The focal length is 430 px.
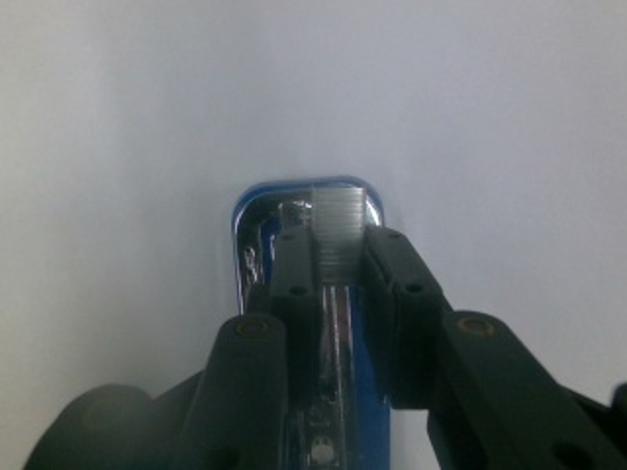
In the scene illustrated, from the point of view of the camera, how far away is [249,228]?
151 mm

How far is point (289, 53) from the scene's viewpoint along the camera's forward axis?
0.532ft

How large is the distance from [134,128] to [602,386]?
21.0 centimetres

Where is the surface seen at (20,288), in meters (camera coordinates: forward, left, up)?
(0.170, 0.121, -0.022)

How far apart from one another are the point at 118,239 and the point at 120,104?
0.05 m

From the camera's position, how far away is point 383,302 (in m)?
0.08

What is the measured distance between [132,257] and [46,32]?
3.74 inches

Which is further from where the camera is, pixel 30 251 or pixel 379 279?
pixel 30 251

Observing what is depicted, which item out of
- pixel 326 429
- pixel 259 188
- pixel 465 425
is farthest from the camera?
pixel 259 188

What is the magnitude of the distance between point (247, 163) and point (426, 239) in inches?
2.96

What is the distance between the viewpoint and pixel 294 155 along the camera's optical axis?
165 mm

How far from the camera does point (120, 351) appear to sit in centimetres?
17.2

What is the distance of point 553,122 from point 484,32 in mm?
42

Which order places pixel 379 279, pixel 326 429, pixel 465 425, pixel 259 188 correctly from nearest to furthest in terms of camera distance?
pixel 465 425
pixel 379 279
pixel 326 429
pixel 259 188

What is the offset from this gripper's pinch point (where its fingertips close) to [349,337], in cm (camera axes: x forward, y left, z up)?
(2.5, -0.7, -2.7)

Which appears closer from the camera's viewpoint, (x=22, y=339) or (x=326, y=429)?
(x=326, y=429)

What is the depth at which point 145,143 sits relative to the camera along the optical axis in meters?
0.17

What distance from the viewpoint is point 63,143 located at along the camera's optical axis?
166 mm

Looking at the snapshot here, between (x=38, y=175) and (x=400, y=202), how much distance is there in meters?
0.14

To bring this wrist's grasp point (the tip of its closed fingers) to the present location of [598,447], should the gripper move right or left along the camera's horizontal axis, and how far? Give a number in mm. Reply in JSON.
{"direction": "right", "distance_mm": 26}

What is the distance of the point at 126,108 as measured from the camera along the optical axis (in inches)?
6.49

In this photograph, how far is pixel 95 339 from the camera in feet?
0.56

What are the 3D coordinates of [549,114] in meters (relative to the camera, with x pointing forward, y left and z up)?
(0.162, -0.089, 0.045)

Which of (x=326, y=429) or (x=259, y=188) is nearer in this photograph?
(x=326, y=429)

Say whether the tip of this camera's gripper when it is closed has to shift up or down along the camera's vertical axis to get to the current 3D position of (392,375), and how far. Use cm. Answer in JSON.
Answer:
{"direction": "down", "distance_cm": 1.9}

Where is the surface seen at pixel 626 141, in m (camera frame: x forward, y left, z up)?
(0.162, -0.117, 0.035)

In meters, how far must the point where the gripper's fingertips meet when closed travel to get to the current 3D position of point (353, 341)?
0.04
